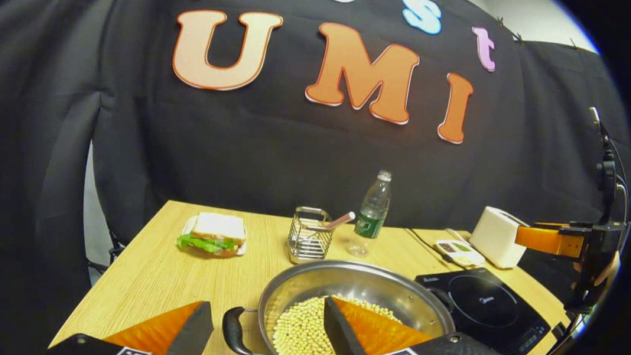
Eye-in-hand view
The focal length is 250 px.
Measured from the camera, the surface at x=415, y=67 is 701 mm away.
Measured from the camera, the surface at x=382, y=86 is 704 mm away.
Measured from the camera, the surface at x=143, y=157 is 622 mm away.
